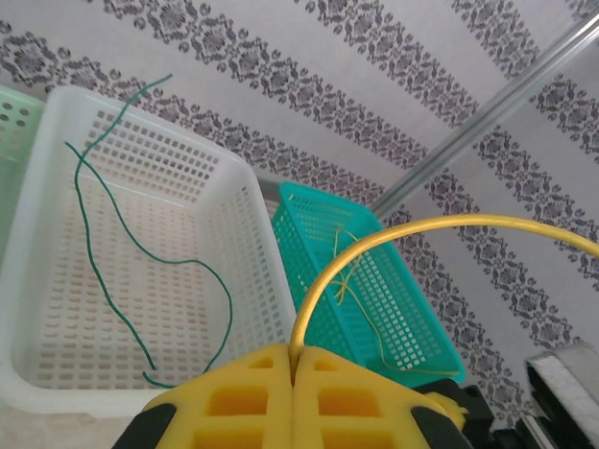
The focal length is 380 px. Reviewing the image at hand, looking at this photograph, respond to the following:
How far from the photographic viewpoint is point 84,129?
0.43 metres

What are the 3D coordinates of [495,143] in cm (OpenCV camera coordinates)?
(41.4, -17.1, 80.2)

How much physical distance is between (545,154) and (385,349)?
1.590ft

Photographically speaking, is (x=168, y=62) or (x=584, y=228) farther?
(x=584, y=228)

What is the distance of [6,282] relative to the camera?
0.24 metres

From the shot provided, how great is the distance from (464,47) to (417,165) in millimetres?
288

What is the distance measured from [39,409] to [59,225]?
24.0 centimetres

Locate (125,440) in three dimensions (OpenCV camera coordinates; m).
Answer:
(-0.026, 0.032, 0.054)

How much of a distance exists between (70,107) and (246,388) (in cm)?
43.8

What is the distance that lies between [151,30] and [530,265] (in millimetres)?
744

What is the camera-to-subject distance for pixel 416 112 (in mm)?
752

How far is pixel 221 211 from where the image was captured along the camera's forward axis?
1.764 ft

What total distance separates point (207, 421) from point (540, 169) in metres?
0.84

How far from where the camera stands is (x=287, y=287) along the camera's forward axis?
0.43 m

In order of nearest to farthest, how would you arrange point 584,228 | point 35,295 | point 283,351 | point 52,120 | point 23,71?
point 283,351 → point 35,295 → point 52,120 → point 23,71 → point 584,228

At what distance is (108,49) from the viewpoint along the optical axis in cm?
46.2

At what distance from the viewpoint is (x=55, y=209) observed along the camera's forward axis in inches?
15.79

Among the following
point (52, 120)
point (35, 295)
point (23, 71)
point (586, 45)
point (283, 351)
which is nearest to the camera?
point (283, 351)

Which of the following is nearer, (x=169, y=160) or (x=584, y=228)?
(x=169, y=160)

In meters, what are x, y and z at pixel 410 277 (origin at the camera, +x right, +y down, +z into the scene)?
(0.197, 0.095, 0.675)

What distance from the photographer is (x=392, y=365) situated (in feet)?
2.10

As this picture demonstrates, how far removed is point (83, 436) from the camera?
0.30 metres

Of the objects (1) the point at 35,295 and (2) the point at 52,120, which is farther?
(2) the point at 52,120
